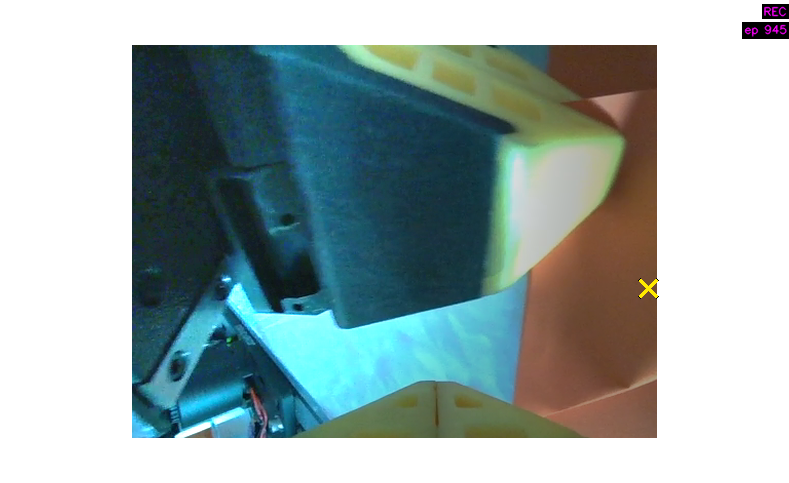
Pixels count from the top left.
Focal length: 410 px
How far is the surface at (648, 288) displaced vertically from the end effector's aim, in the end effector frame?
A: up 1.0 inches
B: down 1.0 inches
A

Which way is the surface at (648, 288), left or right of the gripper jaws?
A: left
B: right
B

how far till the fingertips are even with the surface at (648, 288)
0.3 inches

